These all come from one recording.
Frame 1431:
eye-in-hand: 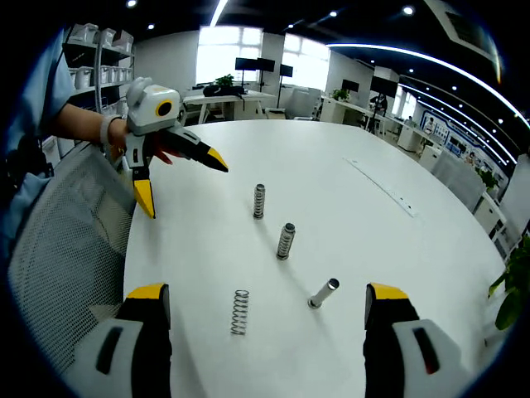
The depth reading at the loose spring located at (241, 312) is 0.169 m.
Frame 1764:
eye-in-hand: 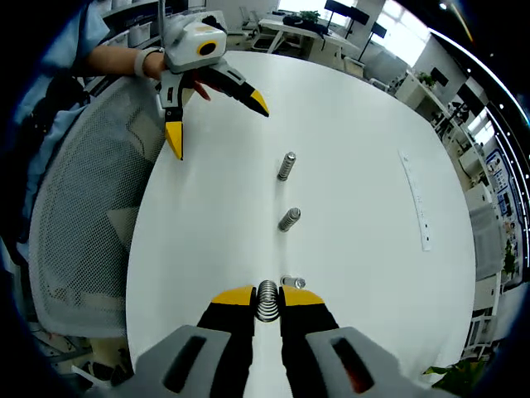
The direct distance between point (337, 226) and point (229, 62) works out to 0.607 m.
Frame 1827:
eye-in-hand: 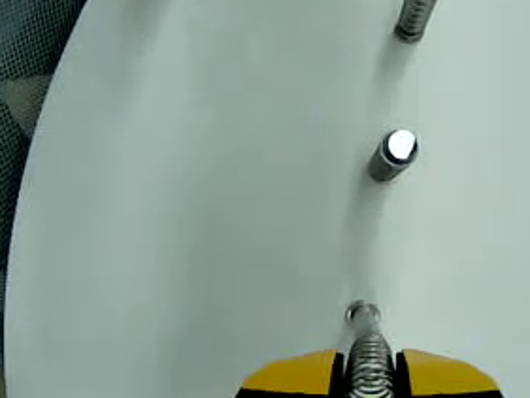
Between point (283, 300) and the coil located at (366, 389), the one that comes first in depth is the coil located at (366, 389).
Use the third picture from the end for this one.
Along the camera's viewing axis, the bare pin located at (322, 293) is 0.156 m out.
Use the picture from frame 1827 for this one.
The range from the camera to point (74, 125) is 0.239 m.
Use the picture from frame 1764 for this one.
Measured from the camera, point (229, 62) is 0.445 m away.
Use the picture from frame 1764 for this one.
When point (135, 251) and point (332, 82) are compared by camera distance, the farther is point (332, 82).
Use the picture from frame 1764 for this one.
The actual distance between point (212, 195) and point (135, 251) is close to 0.153 m.
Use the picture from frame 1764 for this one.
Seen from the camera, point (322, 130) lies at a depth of 0.353 m.
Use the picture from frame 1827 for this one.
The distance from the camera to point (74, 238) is 0.232 m.
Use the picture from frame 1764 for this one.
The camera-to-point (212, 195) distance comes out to 0.255 m.
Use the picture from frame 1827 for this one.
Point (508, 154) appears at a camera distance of 0.190 m.
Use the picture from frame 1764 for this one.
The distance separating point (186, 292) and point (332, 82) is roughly 0.714 m.
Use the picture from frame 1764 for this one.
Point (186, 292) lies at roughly 0.196 m from the camera.
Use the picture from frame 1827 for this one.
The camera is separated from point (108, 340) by 0.224 m.
